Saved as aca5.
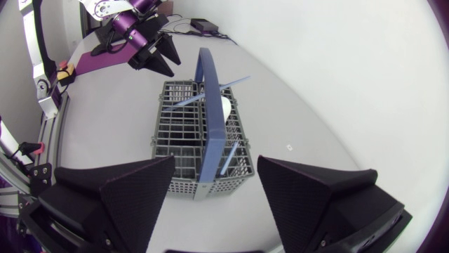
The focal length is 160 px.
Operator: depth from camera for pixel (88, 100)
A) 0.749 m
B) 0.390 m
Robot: B)
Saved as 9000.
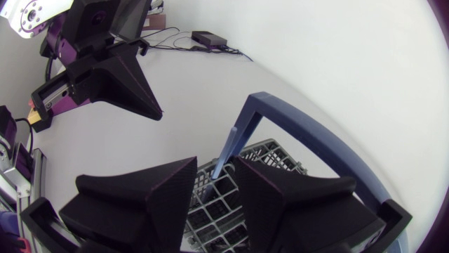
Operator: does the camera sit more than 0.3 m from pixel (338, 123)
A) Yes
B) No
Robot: A)
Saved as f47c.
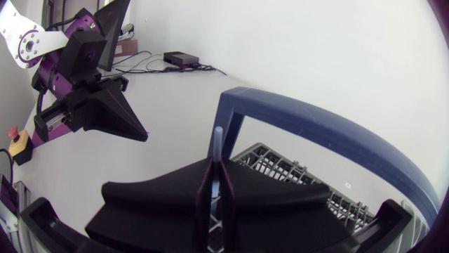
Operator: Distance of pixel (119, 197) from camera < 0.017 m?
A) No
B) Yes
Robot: A)
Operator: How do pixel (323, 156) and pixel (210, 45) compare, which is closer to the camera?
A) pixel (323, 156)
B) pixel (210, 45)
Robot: A)
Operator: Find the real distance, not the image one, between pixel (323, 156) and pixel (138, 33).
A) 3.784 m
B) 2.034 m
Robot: B)
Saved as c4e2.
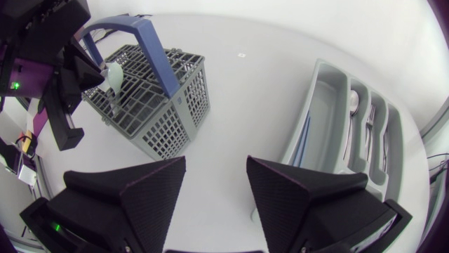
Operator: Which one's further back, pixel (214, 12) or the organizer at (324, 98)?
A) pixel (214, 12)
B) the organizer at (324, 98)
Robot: A)
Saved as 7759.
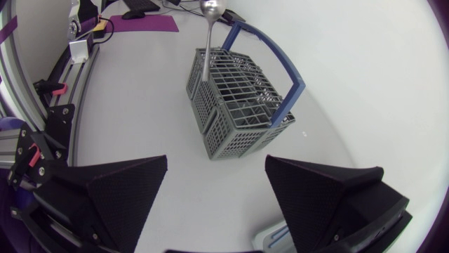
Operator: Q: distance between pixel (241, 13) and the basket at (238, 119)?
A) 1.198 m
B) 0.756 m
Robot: A)
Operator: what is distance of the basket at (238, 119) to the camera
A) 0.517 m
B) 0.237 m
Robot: B)
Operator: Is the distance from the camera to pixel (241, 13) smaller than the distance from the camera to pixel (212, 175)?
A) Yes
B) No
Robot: B)
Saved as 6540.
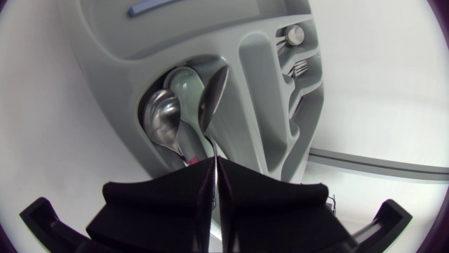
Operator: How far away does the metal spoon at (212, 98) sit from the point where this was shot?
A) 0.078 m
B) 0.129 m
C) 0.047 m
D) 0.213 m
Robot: A)
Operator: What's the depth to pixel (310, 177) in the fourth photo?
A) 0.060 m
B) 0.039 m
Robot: A)
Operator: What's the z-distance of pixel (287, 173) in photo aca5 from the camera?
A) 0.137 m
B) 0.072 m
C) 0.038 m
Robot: B)
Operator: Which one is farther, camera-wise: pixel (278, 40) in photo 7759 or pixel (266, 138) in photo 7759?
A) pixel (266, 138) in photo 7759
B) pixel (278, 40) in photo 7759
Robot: B)
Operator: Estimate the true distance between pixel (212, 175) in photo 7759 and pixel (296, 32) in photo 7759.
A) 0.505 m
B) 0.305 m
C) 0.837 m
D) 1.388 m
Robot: C)
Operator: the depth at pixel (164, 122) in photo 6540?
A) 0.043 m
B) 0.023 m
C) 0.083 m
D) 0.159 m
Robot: C)
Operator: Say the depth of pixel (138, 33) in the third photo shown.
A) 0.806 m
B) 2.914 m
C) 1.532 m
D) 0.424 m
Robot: C)
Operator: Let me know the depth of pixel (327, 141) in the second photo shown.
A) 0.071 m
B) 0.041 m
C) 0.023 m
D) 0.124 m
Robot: A)
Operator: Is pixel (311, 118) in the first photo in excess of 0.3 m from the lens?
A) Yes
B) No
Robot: A)
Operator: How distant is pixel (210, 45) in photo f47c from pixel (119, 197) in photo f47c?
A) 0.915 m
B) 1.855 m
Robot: A)
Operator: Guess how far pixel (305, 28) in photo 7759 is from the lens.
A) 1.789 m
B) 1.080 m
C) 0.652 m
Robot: C)
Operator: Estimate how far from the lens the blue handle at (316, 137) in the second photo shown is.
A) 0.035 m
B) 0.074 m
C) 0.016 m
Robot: B)
